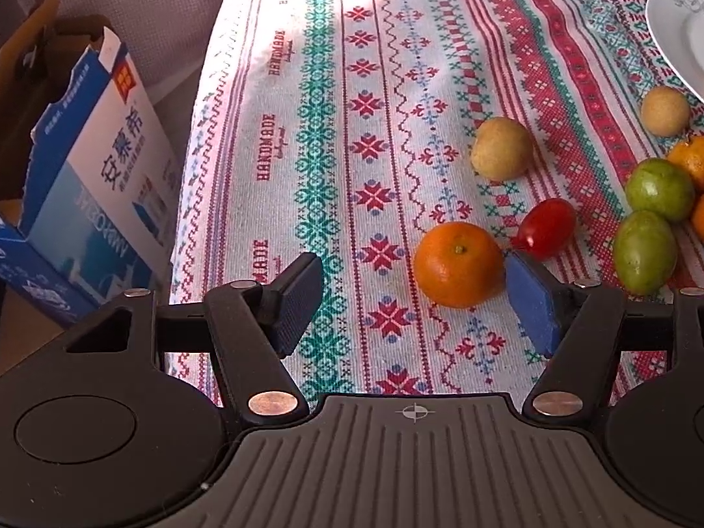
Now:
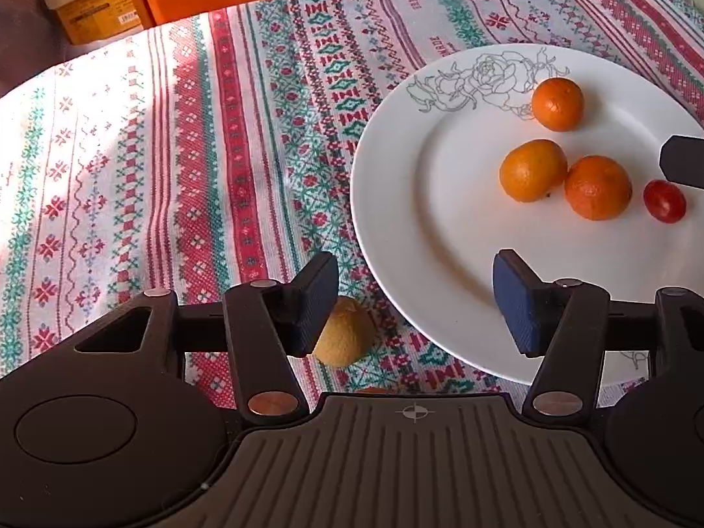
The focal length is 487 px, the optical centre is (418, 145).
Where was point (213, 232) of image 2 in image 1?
[539, 46]
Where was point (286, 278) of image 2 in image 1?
[608, 81]
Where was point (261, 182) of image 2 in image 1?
[571, 22]
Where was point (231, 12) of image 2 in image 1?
out of view
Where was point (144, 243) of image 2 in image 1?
[482, 40]
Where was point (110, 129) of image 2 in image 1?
out of view
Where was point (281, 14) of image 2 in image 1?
out of view
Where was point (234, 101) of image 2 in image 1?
out of view
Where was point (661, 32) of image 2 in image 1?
out of view
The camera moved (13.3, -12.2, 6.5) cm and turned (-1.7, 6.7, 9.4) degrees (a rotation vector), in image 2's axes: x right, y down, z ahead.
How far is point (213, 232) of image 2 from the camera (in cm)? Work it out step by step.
In image 1: (539, 46)
Lens distortion: too large to triangulate
Depth by eye ≈ 22.8 cm
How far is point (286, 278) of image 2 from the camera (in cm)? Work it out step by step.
In image 1: (608, 81)
Lens distortion: too large to triangulate
Depth by eye ≈ 21.3 cm
